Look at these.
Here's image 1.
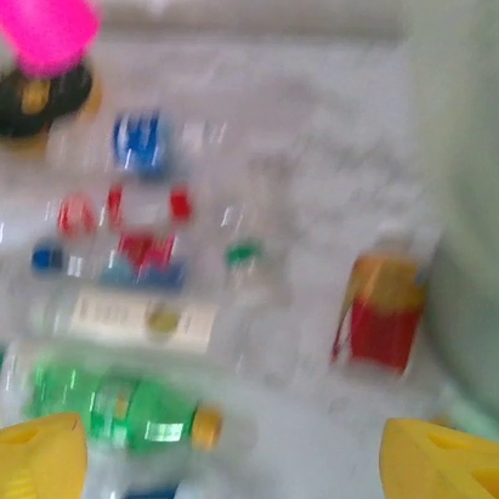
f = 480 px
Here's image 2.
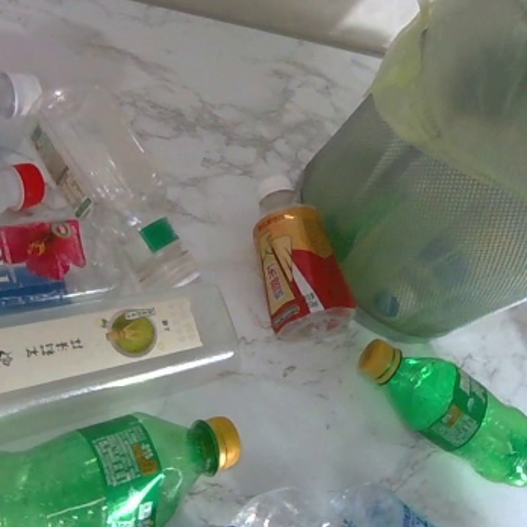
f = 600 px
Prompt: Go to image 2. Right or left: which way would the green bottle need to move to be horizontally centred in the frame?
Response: left

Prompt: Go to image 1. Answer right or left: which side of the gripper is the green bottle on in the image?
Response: left

